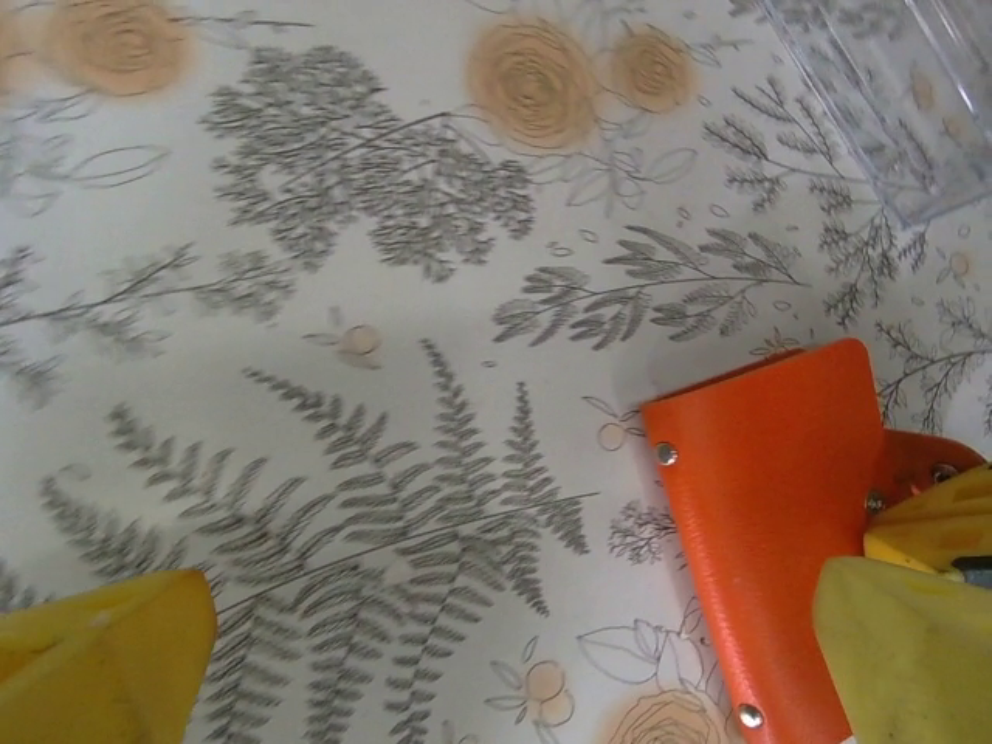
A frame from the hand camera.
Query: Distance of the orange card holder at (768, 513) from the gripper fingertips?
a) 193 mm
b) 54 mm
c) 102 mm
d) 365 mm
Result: c)
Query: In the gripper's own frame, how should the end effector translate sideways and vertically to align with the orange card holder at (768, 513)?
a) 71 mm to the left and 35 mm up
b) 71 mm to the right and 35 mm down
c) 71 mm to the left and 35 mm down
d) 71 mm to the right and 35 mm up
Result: b)
